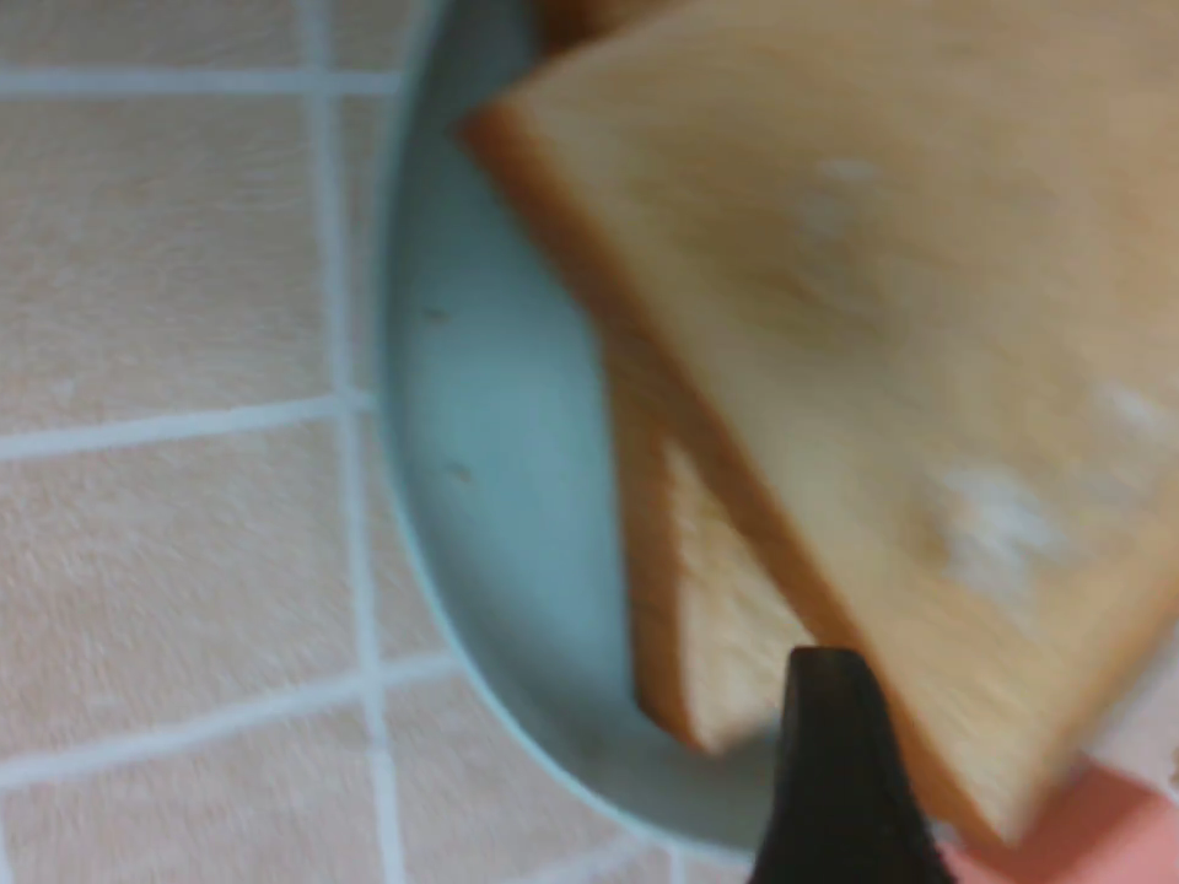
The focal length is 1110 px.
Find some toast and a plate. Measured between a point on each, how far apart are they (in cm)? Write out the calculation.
Toast: pixel (975, 235), depth ≈ 14.4 cm
Plate: pixel (489, 370), depth ≈ 15.7 cm
Offset in the image plane ≈ 6.6 cm
Depth offset = 15.7 - 14.4 = 1.3 cm
Total distance = √(offset in the image plane² + depth offset²) = √(6.6² + 1.3²) = 6.7 cm
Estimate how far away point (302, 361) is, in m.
0.145
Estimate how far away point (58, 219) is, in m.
0.128
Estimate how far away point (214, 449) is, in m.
0.141
